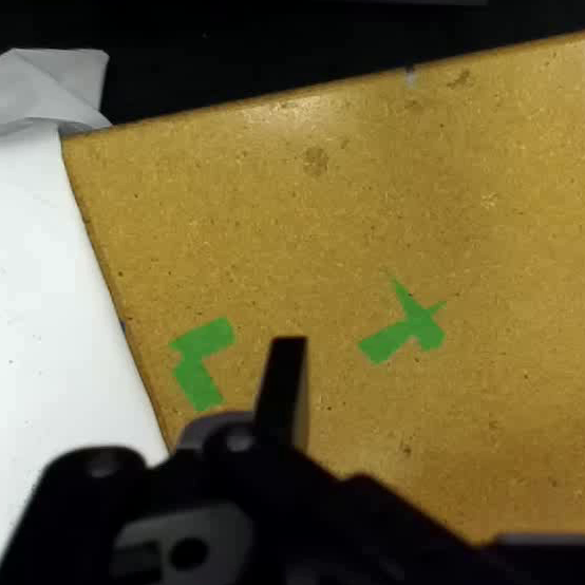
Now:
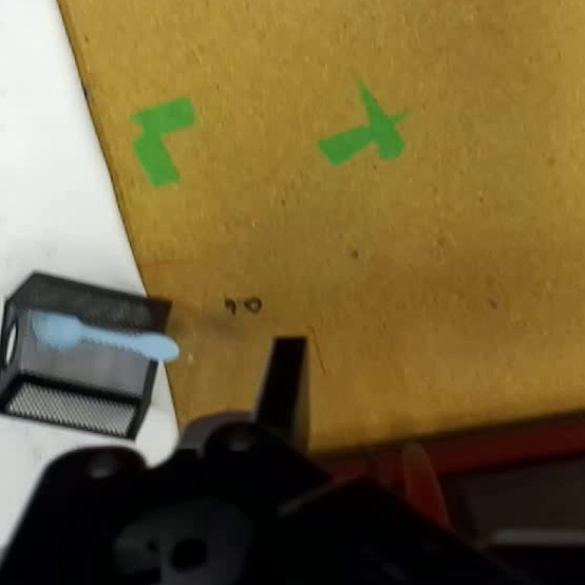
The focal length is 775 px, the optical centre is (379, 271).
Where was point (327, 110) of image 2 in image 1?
[364, 310]
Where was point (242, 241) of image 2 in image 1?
hidden
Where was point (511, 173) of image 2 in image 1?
[552, 346]
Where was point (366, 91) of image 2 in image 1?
[400, 287]
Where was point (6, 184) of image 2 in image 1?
[44, 429]
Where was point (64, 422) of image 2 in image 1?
out of view
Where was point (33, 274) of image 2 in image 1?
hidden
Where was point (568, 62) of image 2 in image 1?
out of view
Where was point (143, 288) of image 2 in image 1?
hidden
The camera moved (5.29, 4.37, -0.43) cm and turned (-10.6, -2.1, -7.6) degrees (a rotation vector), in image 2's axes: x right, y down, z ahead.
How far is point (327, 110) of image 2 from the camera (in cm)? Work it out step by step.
In image 1: (364, 310)
Lens distortion: small
With the camera's turn undone = (364, 310) rotated by (10.6, 2.1, 7.6) degrees = (397, 166)
Disparity in x = 397 − 327 = 70 px
Pixels from centre = 397 − 379 = 18 px
Depth = (focal length × move right − pixels from centre × move ahead) / disparity = (775 × 5.29 − 18 × (-0.43)) / 70 = (4099.75 − (-7.74)) / 70 = 4107.49 / 70 = 58.7 cm
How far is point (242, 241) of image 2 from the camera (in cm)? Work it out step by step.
In image 1: hidden, so can't triangulate
Estimated depth ≈ 62.6 cm
